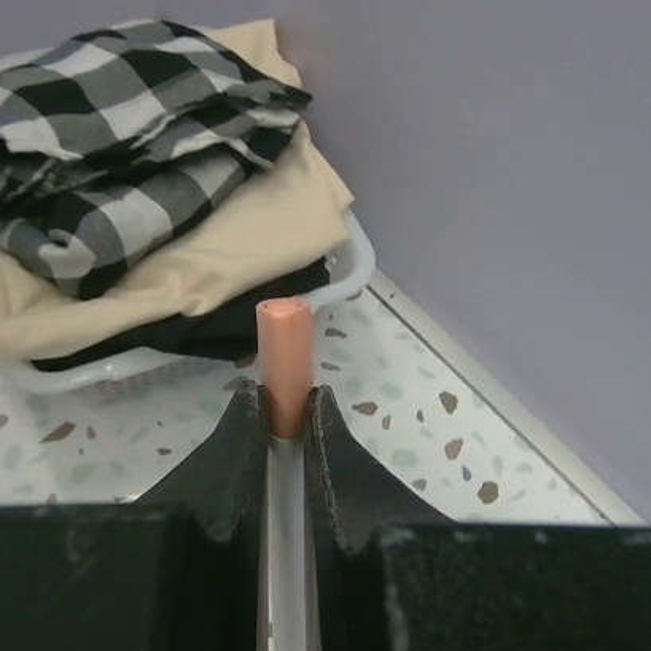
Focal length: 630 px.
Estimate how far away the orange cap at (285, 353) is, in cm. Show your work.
True size ≈ 3.0 cm
Edge pixels: (283, 300), (289, 438)
Apparent size = √((289 − 283)² + (438 − 300)²) = 138 px
Depth = focal length × true size / apparent size = 630 × 3.0 / 138 = 13.7 cm
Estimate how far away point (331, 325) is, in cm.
54.5
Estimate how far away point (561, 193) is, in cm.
40.4
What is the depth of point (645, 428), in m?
0.44
